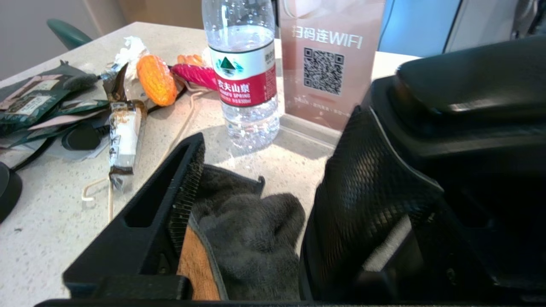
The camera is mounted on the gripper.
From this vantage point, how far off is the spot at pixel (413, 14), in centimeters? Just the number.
127.1
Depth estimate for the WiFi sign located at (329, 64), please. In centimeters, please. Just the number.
28.6
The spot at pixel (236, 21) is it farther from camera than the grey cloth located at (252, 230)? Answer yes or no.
yes
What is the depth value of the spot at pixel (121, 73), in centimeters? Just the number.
40.1
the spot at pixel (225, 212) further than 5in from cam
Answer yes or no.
yes
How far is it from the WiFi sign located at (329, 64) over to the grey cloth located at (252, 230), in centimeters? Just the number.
18.6
